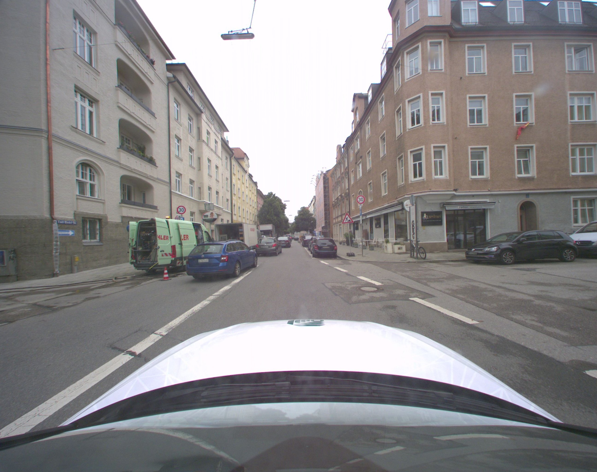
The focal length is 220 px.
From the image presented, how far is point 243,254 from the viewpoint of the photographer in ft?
31.3

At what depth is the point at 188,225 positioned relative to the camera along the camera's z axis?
38.7 ft

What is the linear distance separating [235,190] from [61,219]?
108 feet

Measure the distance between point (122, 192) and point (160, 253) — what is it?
981 cm

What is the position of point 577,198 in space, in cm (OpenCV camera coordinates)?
(1819, -237, 1479)

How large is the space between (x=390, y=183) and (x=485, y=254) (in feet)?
33.2

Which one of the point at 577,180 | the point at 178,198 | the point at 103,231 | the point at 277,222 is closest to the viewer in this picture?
the point at 103,231

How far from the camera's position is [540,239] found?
973 centimetres

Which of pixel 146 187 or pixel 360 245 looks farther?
pixel 360 245

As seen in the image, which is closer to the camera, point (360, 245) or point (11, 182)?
point (11, 182)

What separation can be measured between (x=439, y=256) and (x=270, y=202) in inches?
2103

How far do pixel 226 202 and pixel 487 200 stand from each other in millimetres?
33607

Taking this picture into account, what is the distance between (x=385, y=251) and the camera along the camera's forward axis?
52.2 feet

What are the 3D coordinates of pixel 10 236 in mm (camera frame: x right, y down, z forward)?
(-12816, 82, 9790)

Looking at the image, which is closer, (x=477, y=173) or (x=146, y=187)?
(x=477, y=173)

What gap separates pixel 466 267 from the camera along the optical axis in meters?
9.11

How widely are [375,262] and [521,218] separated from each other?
11.4 metres

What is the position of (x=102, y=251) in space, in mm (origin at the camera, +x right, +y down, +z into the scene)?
(-11753, 964, 13117)

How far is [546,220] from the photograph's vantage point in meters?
14.6

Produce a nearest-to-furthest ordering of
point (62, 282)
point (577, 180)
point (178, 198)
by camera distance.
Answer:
point (62, 282)
point (577, 180)
point (178, 198)

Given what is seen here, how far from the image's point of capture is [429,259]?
1170 cm

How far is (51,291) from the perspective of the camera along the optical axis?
25.1 feet

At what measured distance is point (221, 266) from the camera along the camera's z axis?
25.5ft
